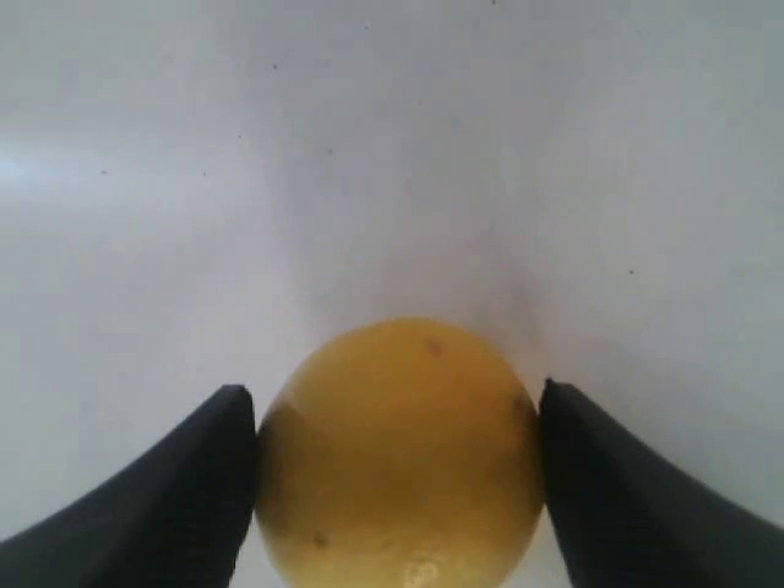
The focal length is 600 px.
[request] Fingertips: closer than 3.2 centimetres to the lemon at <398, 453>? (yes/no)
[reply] yes
